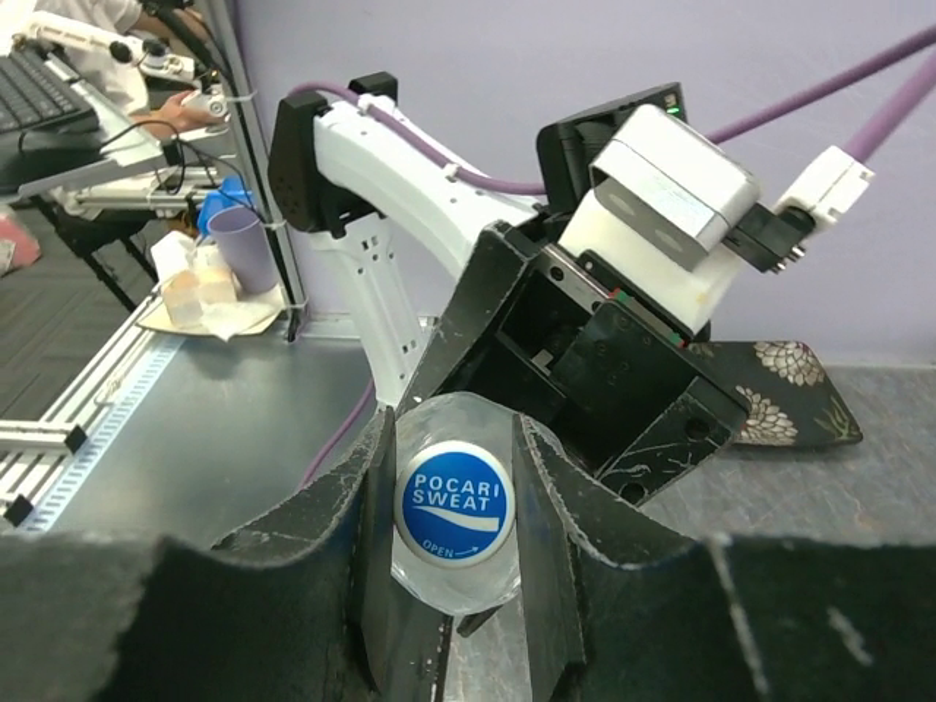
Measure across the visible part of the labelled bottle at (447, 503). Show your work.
True size ≈ 1.9 cm
Edge pixels: (396, 506), (516, 501)
Size in the image = √((516 - 396)² + (506 - 501)²) = 120 px
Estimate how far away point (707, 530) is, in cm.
62.4
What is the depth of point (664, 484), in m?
0.192
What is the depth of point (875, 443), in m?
0.704
